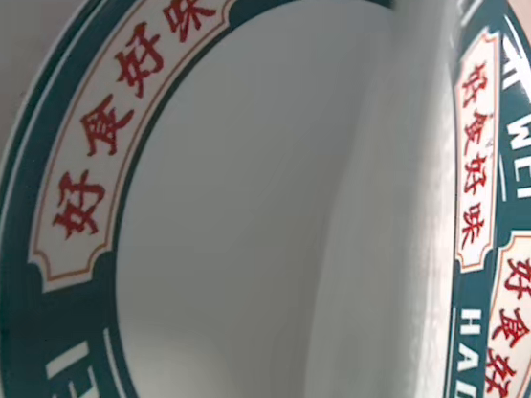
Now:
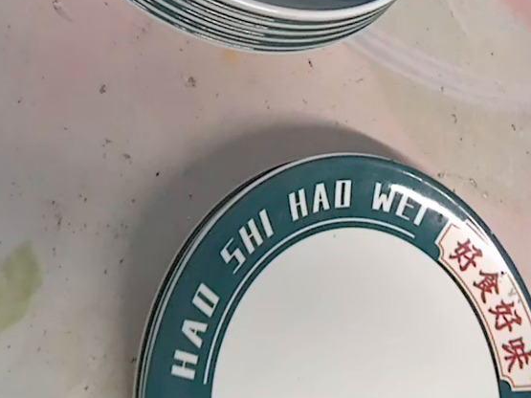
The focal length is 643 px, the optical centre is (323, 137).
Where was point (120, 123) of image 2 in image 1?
out of view
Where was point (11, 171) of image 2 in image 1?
out of view
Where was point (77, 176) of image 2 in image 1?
out of view
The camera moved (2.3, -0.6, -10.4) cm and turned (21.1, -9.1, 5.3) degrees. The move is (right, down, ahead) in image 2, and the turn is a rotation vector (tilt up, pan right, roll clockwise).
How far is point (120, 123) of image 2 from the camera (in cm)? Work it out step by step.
In image 1: out of view, so can't triangulate
Estimated depth ≈ 25.9 cm
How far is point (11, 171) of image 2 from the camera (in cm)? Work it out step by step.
In image 1: out of view, so can't triangulate
Estimated depth ≈ 23.5 cm
